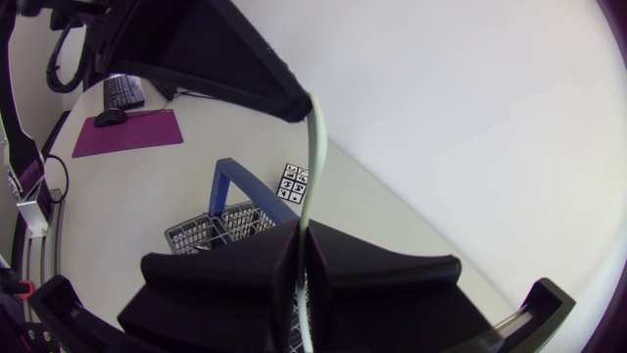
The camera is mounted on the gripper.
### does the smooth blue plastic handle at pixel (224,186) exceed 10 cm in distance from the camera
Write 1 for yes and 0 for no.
1

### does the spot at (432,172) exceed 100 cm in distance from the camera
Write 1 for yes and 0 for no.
0

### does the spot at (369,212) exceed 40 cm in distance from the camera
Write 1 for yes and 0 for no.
1

